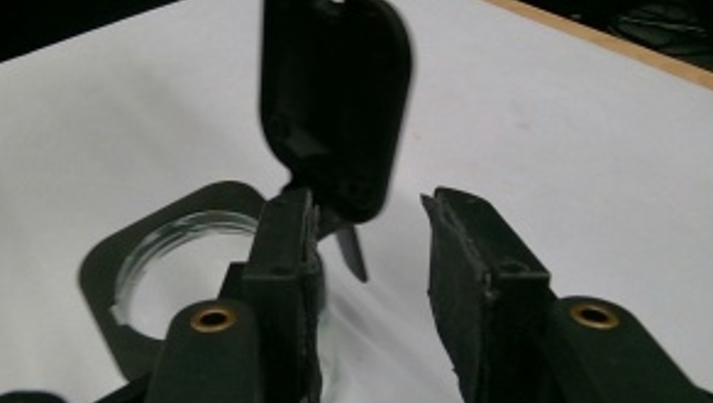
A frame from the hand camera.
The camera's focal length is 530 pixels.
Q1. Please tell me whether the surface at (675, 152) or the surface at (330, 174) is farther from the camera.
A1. The surface at (675, 152), I'd say.

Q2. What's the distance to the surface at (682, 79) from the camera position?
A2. That's 38.9 centimetres.

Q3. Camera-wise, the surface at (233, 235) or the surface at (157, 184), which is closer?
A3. The surface at (233, 235) is in front.

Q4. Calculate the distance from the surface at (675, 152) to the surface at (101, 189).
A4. I get 36.0 centimetres.

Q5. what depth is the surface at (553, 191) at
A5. Estimated at 31.3 centimetres.

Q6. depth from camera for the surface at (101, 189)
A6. About 33.4 centimetres.

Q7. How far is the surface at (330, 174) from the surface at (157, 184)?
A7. Around 19.7 centimetres, point to point.

